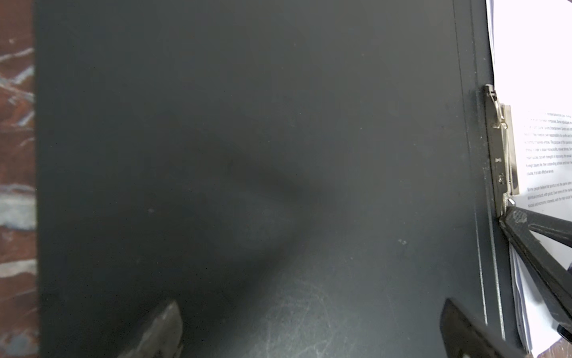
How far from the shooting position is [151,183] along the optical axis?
4.01 inches

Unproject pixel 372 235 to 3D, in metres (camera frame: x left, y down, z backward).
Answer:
(-0.047, 0.028, -0.143)

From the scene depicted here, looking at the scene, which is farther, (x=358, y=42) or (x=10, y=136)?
(x=358, y=42)

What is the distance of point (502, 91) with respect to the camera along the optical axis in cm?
20.2

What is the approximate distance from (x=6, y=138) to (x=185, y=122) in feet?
0.162

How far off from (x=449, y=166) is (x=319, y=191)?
107mm

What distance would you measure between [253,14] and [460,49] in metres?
0.164

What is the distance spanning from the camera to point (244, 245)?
11.5 centimetres

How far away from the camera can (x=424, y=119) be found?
0.543 feet

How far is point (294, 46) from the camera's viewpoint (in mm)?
128

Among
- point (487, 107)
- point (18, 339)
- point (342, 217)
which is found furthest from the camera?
point (487, 107)

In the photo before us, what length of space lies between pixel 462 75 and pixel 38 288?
0.826ft

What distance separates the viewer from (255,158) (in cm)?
11.8

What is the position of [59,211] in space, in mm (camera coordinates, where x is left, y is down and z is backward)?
(71, 9, -91)

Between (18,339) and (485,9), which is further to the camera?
(485,9)

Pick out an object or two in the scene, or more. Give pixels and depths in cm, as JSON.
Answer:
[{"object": "clip", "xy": [500, 143], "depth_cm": 19.5}]

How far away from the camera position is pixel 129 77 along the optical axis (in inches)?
3.94

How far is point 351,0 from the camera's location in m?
0.144
